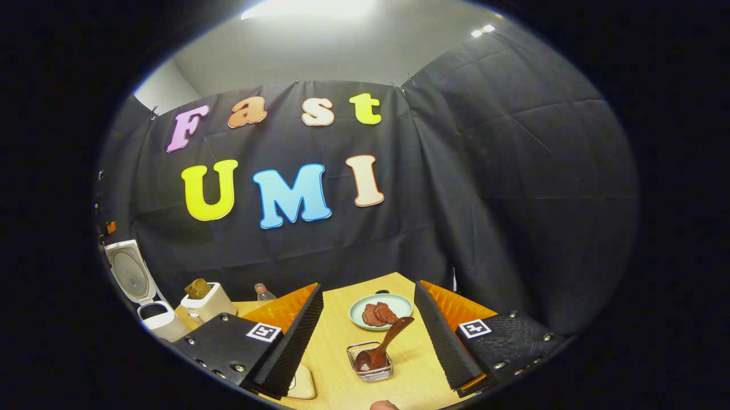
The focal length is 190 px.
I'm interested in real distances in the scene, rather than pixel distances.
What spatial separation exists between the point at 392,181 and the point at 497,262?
0.716m

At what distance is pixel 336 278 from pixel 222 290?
538 mm

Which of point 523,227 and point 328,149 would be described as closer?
point 523,227

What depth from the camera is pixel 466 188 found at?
2.670ft

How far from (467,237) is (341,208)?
2.080 ft

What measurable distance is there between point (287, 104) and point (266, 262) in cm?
95.5

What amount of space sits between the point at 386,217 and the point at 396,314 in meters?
0.571

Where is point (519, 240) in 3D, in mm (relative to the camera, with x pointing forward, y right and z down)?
(569, 655, 155)

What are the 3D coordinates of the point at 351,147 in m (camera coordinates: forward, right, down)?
(0.932, -0.079, -0.371)

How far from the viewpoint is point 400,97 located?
1.106 metres

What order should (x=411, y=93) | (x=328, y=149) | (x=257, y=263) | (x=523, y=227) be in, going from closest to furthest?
(x=523, y=227), (x=257, y=263), (x=328, y=149), (x=411, y=93)

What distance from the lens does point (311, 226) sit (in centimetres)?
81.2

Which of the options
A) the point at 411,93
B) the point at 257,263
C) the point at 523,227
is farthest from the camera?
the point at 411,93

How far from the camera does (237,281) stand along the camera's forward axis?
0.657 meters

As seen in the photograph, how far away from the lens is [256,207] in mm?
735

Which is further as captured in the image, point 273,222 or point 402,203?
point 402,203

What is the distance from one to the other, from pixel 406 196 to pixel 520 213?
59.9 cm

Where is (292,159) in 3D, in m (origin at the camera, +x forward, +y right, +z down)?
(0.812, -0.356, -0.267)

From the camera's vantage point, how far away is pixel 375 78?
3.817ft

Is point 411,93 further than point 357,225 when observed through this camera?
Yes

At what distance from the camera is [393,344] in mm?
322

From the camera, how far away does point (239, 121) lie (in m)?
0.685

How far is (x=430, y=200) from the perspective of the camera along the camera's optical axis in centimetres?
96.0
